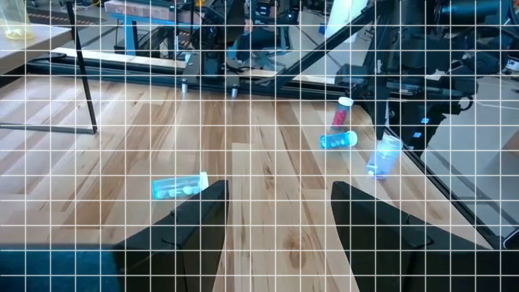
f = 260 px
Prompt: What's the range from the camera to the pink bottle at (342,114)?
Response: 495 millimetres

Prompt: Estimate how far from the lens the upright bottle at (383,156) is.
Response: 382 millimetres

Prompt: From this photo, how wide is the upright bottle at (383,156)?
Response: 35 millimetres

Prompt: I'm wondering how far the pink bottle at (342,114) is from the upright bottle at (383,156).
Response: 139 millimetres

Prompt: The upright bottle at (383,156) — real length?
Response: 68 millimetres

